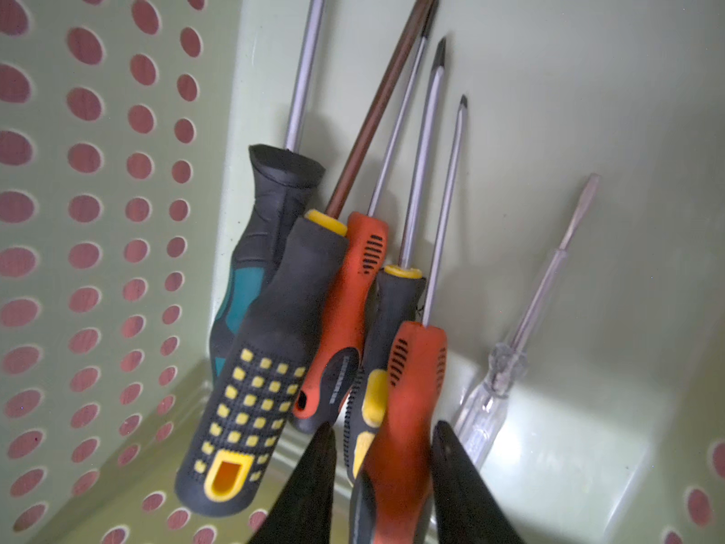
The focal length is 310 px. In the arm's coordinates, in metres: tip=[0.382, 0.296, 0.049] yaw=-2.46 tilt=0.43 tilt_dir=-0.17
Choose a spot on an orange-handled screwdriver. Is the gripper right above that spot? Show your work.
Orange-handled screwdriver: pixel (413, 377)
Where the gripper would land: (392, 443)
Error right in the picture ≈ 0.006 m
Error up in the picture ≈ 0.021 m
Picture right, in the arm's axes = (cos(yaw), sin(yaw)) = (cos(-2.46), sin(-2.46)) = (-0.777, -0.630)
Picture up, in the arm's axes = (-sin(yaw), cos(yaw)) = (0.630, -0.777)
Move = error right * picture right + error up * picture up = 0.006 * (-0.777, -0.630) + 0.021 * (0.630, -0.777) = (0.009, -0.020) m
Target = tip + move = (0.382, 0.296) + (0.009, -0.020) = (0.391, 0.276) m
Length of the move = sqrt(0.009^2 + (-0.020)^2) = 0.022 m
Lined up (within 0.02 m)? 0.022 >= 0.02, so no
